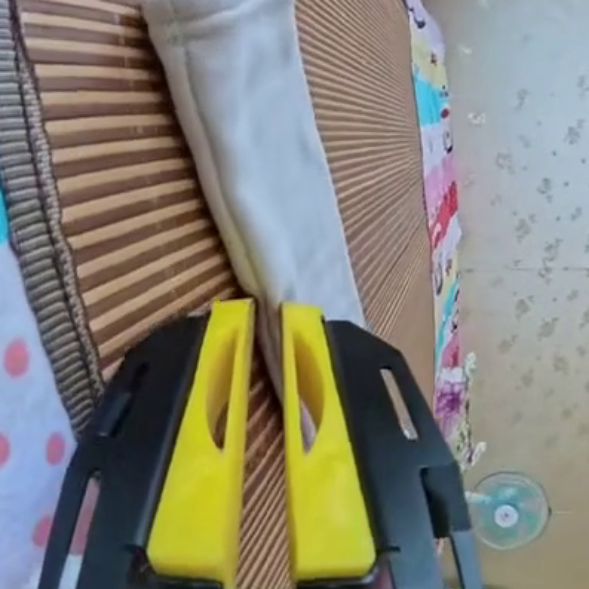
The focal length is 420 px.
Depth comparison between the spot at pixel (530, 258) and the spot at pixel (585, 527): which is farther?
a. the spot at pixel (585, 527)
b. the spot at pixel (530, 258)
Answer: a. the spot at pixel (585, 527)
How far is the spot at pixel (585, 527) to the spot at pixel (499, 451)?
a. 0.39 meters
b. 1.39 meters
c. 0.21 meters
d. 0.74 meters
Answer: d. 0.74 meters
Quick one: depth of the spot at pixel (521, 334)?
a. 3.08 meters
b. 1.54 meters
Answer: b. 1.54 meters
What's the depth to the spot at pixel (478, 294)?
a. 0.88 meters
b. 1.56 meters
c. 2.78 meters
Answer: b. 1.56 meters
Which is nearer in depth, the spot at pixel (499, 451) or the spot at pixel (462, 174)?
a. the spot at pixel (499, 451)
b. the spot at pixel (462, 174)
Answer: b. the spot at pixel (462, 174)
